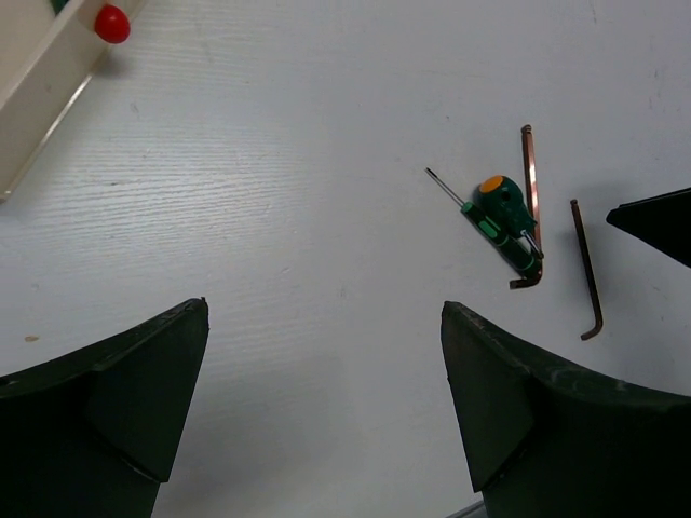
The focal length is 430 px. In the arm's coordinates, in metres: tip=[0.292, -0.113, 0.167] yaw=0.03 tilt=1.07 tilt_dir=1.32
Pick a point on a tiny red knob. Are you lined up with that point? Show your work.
Tiny red knob: at (111, 26)
Where the gripper would land if it went straight down: (226, 311)
Offset right in the image ~ -0.078 m
Offset up in the image ~ 0.153 m
Image right, in the arm's axes = (cos(yaw), sin(yaw)) = (cos(0.03), sin(0.03)) = (1.000, 0.030)
Image up, in the arm's axes = (-sin(yaw), cos(yaw)) = (-0.030, 1.000)
Move = offset right * image right + offset up * image up = -0.078 * (1.000, 0.030) + 0.153 * (-0.030, 1.000) = (-0.083, 0.151) m
Goal = tip + move = (0.292, -0.113) + (-0.083, 0.151) = (0.209, 0.038) m
Distance to move = sqrt((-0.083)**2 + 0.151**2) = 0.172 m
Lined up (within 0.02 m)? 0.172 >= 0.02, so no
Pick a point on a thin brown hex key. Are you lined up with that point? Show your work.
Thin brown hex key: at (596, 329)
Where the gripper would land if it went straight down: (226, 311)
Offset right in the image ~ 0.389 m
Offset up in the image ~ -0.017 m
Image right, in the arm's axes = (cos(yaw), sin(yaw)) = (cos(0.03), sin(0.03)) = (1.000, 0.030)
Image up, in the arm's axes = (-sin(yaw), cos(yaw)) = (-0.030, 1.000)
Move = offset right * image right + offset up * image up = 0.389 * (1.000, 0.030) + (-0.017) * (-0.030, 1.000) = (0.390, -0.005) m
Goal = tip + move = (0.292, -0.113) + (0.390, -0.005) = (0.682, -0.118) m
Distance to move = sqrt(0.390**2 + (-0.005)**2) = 0.390 m
Lined up (within 0.02 m)? 0.390 >= 0.02, so no
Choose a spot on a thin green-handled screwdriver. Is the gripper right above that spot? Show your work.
Thin green-handled screwdriver: at (529, 264)
Where the gripper would land if it went straight down: (226, 311)
Offset right in the image ~ 0.275 m
Offset up in the image ~ 0.046 m
Image right, in the arm's axes = (cos(yaw), sin(yaw)) = (cos(0.03), sin(0.03)) = (1.000, 0.030)
Image up, in the arm's axes = (-sin(yaw), cos(yaw)) = (-0.030, 1.000)
Move = offset right * image right + offset up * image up = 0.275 * (1.000, 0.030) + 0.046 * (-0.030, 1.000) = (0.274, 0.054) m
Goal = tip + move = (0.292, -0.113) + (0.274, 0.054) = (0.566, -0.059) m
Distance to move = sqrt(0.274**2 + 0.054**2) = 0.279 m
Lined up (within 0.02 m)? 0.279 >= 0.02, so no
